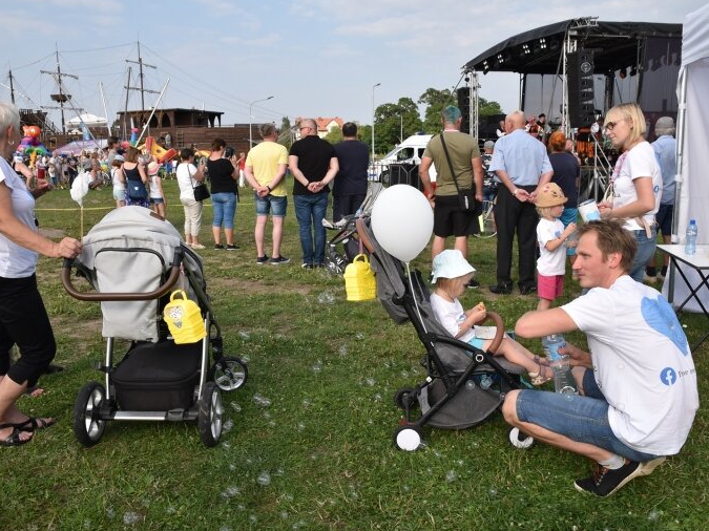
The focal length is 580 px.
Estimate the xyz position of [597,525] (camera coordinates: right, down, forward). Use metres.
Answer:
(1.00, 1.07, 2.37)

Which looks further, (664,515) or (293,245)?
(293,245)

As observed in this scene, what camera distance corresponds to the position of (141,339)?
295 centimetres

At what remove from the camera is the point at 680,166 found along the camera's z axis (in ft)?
16.6

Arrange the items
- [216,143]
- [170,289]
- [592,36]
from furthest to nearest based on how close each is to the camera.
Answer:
[592,36]
[216,143]
[170,289]

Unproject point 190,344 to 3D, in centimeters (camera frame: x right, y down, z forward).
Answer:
(-94, 45, 330)

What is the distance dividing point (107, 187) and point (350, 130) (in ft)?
65.4

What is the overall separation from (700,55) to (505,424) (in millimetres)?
3352

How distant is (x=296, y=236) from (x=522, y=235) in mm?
5046

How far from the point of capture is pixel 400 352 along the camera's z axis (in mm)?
4382

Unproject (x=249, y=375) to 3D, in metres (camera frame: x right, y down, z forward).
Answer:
(-0.73, 0.76, 4.02)

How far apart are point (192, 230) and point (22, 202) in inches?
240

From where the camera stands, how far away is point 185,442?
311 centimetres

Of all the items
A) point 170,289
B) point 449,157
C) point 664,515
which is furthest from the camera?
point 449,157

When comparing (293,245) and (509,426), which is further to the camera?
(293,245)

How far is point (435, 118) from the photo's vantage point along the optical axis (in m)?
52.2

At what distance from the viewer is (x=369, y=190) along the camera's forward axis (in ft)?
24.0

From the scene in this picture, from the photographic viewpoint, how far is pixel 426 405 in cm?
316

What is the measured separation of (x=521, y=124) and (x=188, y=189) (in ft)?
15.7

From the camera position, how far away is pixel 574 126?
1263cm

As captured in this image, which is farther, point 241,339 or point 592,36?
point 592,36

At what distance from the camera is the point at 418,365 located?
13.5ft

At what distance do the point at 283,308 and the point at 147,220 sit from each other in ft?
9.13
